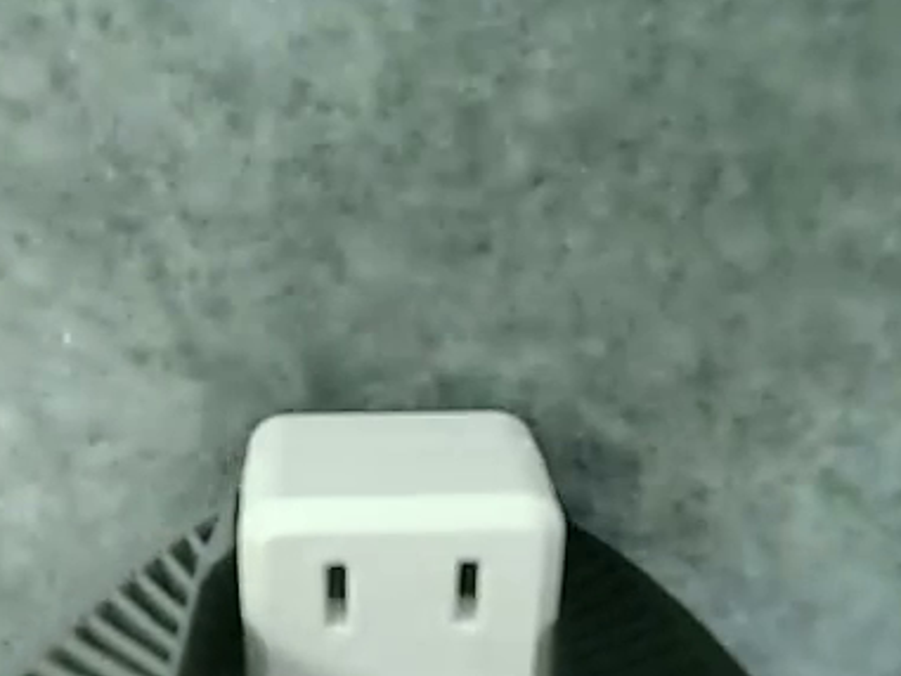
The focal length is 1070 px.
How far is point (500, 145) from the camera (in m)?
0.105
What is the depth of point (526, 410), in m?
0.117
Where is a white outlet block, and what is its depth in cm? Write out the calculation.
Location: (396, 533)
Edge pixels: (250, 656), (548, 653)
Apparent span = √((548 - 250)² + (656 - 653)²) = 298 px
Actual span ≈ 2.8 cm
Depth = focal length × actual span / apparent span = 1070 × 2.8 / 298 = 10.1 cm
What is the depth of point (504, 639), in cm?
9.9
